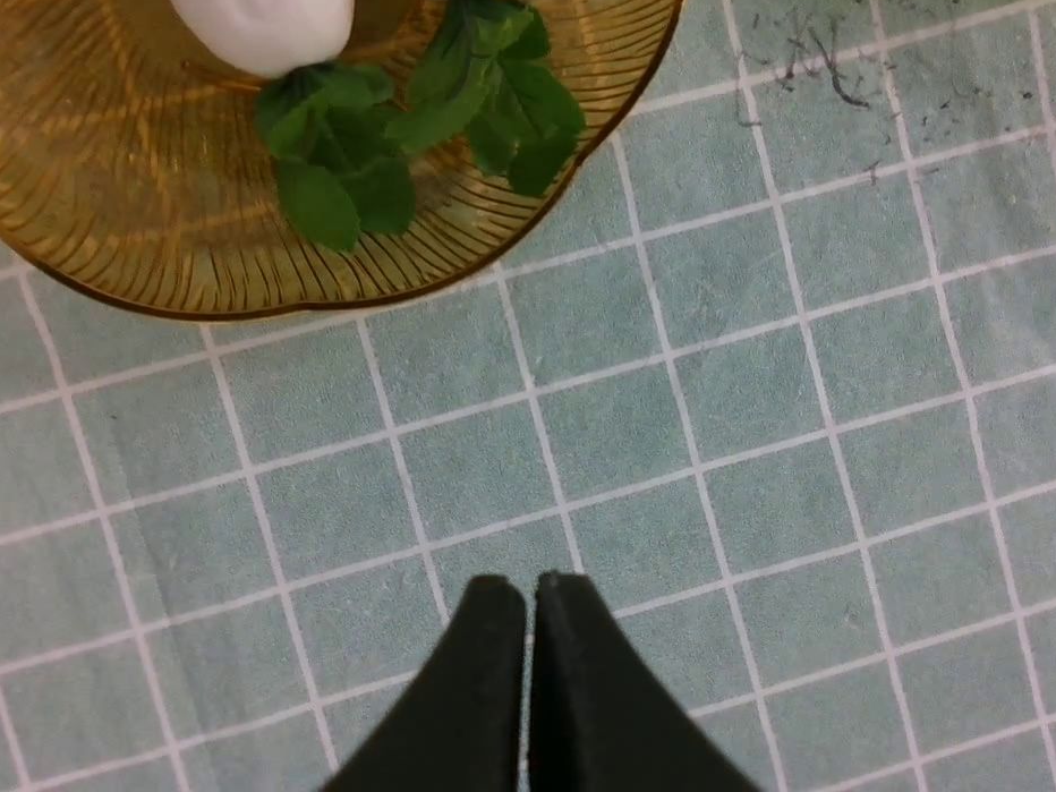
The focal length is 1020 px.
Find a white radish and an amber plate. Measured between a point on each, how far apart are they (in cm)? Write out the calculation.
White radish: at (266, 19), depth ≈ 28.0 cm
Amber plate: at (35, 85), depth ≈ 31.4 cm
Difference across the image ≈ 7.9 cm
Depth difference = 31.4 - 28.0 = 3.4 cm
Total distance = √(difference across the image² + depth difference²) = √(7.9² + 3.4²) = 8.6 cm
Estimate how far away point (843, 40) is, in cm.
33.6
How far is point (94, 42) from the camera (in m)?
0.316
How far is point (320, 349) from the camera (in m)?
0.327
